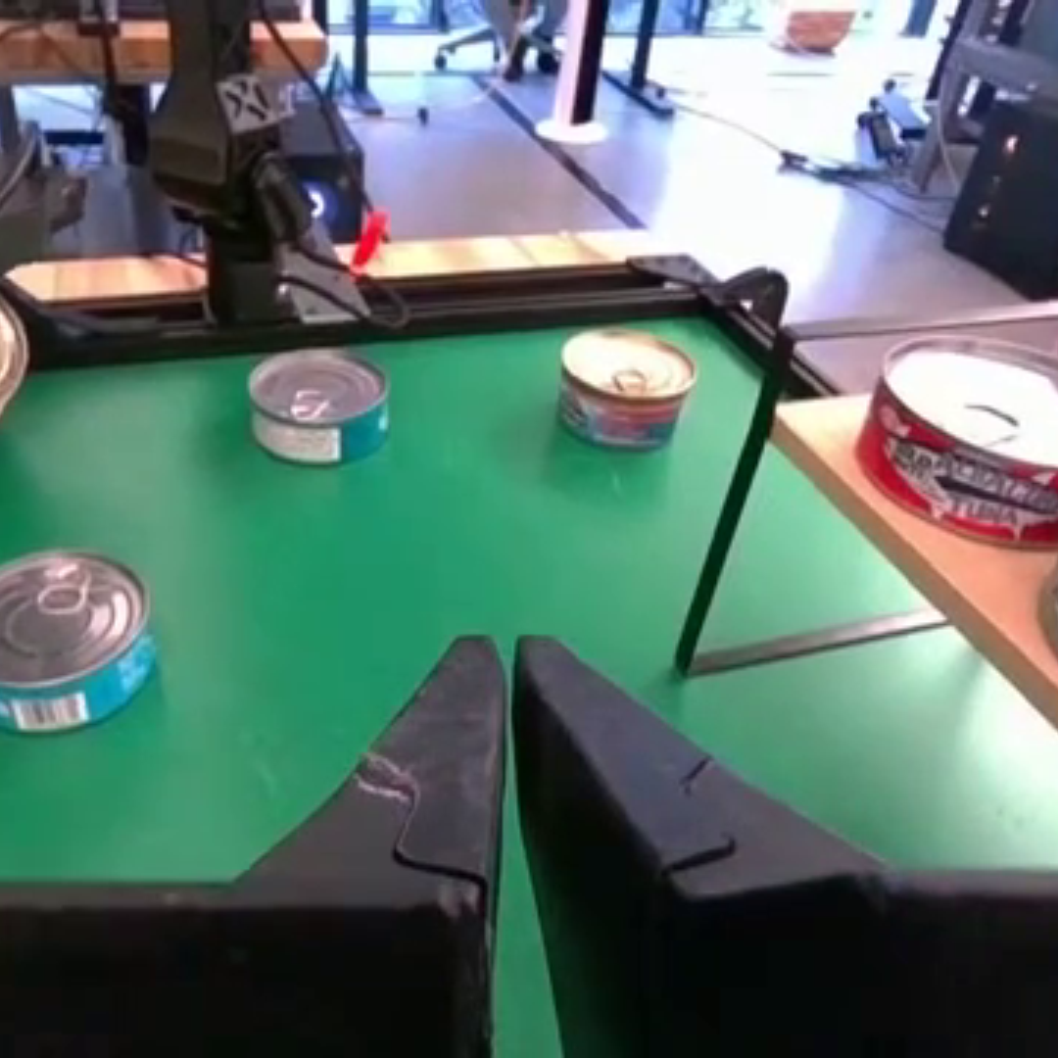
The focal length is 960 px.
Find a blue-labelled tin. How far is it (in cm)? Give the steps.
Location: (315, 392)
Endpoints: (254, 407), (386, 407)
Size in the image = 386 - 254 = 132 px
Actual size ≈ 7.8 cm
Distance = focal length × actual size / size in the image = 960 × 7.8 / 132 = 56.7 cm
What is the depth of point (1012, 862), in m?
0.385
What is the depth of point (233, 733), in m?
0.414
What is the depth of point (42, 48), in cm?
130.5
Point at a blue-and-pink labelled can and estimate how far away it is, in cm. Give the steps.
Location: (630, 377)
Endpoints: (563, 385), (686, 394)
Size in the image = √((686 - 563)² + (394 - 385)²) = 123 px
Actual size ≈ 7.5 cm
Distance = focal length × actual size / size in the image = 960 × 7.5 / 123 = 58.5 cm
